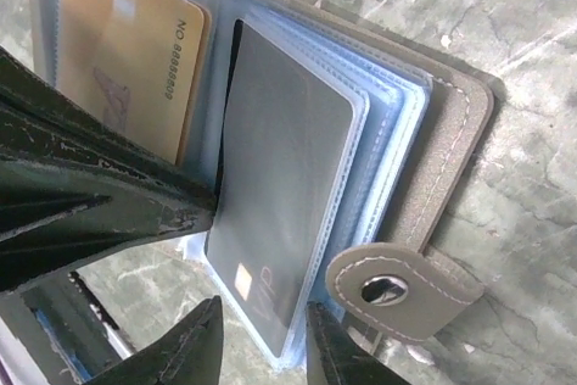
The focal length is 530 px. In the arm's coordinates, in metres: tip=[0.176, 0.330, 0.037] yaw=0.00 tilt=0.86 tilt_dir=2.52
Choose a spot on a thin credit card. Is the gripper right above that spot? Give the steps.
Thin credit card: at (130, 27)
Spot straight below the gripper: (280, 301)
Gap right in the picture ≈ -0.060 m
Gap up in the picture ≈ 0.073 m
Picture right, in the arm's axes = (cos(yaw), sin(yaw)) = (cos(0.00), sin(0.00)) = (1.000, 0.000)
Picture up, in the arm's axes = (-sin(yaw), cos(yaw)) = (0.000, 1.000)
Move = gap right × picture right + gap up × picture up = -0.060 × (1.000, 0.000) + 0.073 × (0.000, 1.000) = (-0.060, 0.073) m
Target = tip + move = (0.176, 0.330) + (-0.060, 0.073) = (0.116, 0.403) m
Length of the move = √((-0.060)² + 0.073²) = 0.094 m
Lined up (within 0.02 m)? 0.094 ≥ 0.02, so no
